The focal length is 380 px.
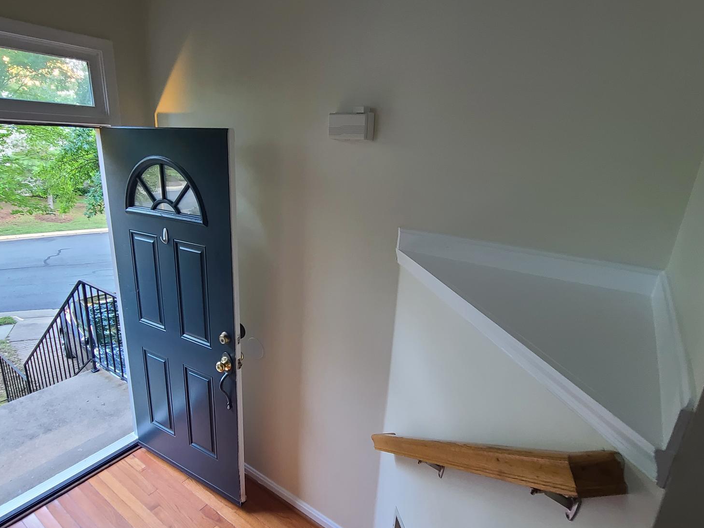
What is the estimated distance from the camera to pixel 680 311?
0.75 metres

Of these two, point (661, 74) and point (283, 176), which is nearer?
point (661, 74)

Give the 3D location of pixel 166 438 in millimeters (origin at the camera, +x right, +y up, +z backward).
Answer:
(-1157, -1087, -2262)

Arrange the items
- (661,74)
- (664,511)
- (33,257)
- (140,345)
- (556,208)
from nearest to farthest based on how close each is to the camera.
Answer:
(664,511) < (661,74) < (556,208) < (140,345) < (33,257)

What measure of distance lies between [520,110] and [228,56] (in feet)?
4.25

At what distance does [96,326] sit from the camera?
360cm

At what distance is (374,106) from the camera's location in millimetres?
1423

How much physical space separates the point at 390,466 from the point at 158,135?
1.80 m

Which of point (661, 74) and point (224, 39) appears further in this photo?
point (224, 39)

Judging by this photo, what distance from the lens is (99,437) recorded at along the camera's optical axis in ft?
8.63

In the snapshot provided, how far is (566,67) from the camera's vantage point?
1113mm

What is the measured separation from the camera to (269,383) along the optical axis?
2050mm

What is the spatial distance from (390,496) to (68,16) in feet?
8.44

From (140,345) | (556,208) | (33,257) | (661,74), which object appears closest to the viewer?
(661,74)

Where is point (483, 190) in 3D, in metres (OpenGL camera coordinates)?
(0.43, 0.25, -1.30)

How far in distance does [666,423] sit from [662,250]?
747 mm

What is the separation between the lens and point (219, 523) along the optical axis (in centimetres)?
199

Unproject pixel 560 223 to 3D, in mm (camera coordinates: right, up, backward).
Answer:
(632, 124, -1203)

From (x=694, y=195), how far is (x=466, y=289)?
0.58 metres

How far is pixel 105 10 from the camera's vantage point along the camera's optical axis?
1799mm

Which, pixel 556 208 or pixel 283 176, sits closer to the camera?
pixel 556 208

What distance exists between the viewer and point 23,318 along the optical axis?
4.47 meters

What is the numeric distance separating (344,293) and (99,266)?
465 centimetres
